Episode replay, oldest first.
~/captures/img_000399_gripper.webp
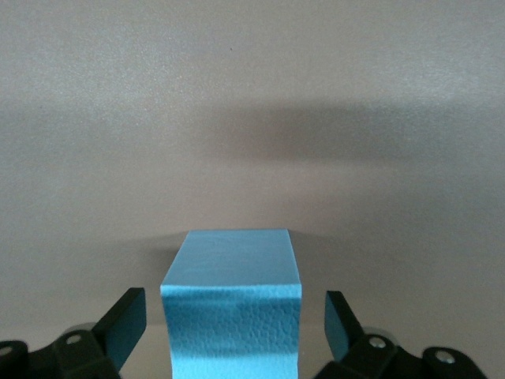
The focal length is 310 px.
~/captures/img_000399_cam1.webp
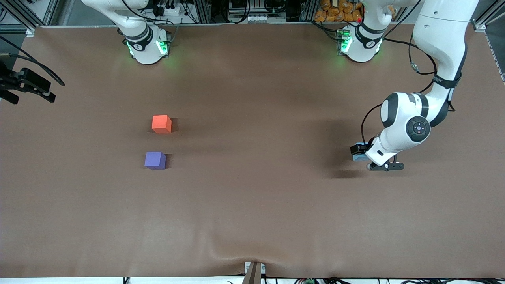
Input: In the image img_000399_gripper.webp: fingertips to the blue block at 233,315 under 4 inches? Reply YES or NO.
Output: YES
